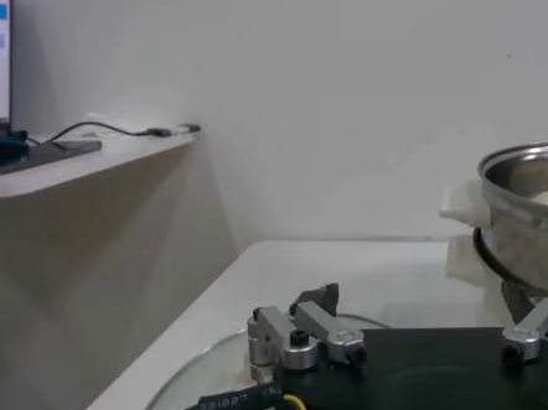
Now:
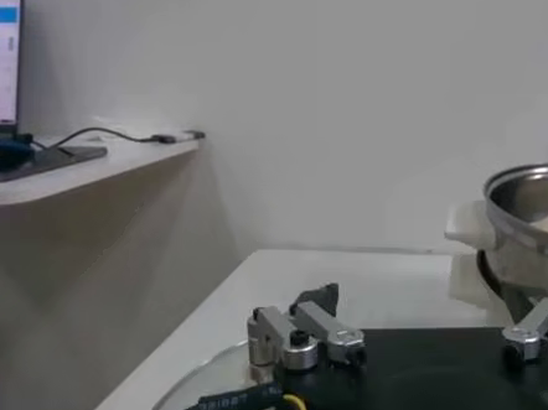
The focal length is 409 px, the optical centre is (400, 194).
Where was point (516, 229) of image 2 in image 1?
[511, 204]
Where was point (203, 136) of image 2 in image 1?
[199, 130]
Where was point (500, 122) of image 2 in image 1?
[495, 106]
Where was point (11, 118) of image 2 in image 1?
[5, 115]
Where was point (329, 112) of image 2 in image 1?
[323, 101]
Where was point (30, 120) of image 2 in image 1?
[23, 118]
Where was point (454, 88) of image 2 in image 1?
[448, 74]
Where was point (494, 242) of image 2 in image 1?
[489, 218]
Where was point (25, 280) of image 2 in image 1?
[24, 279]
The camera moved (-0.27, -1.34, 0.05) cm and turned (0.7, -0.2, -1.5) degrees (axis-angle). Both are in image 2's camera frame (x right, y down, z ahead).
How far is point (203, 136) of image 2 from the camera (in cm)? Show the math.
Match in image 1: (199, 130)
Lens distortion: small
Corrected for the turn = (199, 130) rotated by (-0.7, 0.2, 1.5) degrees = (203, 130)
Disparity in y = 130 - 136 = -6 px, too small to triangulate
Estimated depth ≈ 72.9 cm
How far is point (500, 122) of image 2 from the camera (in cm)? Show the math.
Match in image 1: (495, 106)
Lens distortion: small
Corrected for the turn = (495, 106) rotated by (-0.7, 0.2, 1.5) degrees = (498, 114)
Disparity in y = 114 - 122 = -8 px, too small to triangulate
Estimated depth ≈ 67.4 cm
